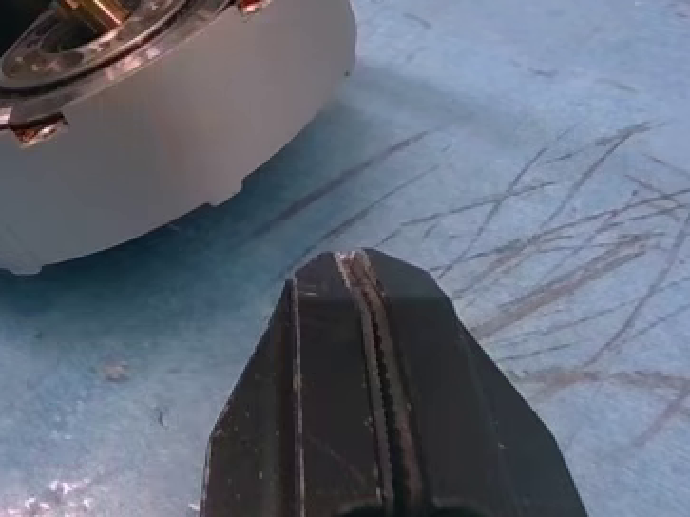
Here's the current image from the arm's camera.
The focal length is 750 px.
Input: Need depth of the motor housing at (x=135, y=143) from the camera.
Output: 10.8 cm or so.
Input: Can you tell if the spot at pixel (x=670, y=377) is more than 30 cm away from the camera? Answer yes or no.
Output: No.
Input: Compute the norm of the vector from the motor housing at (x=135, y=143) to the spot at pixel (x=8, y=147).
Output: Around 1.8 cm, point to point.
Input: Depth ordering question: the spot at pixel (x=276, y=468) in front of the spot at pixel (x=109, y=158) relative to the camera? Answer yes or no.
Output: Yes.
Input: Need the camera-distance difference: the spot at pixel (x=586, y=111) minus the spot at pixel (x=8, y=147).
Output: 7.1 cm behind.
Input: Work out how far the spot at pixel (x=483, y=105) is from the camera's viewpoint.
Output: Estimated at 17.6 cm.
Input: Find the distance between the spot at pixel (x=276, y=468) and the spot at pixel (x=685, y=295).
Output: Best guess: 9.9 cm.
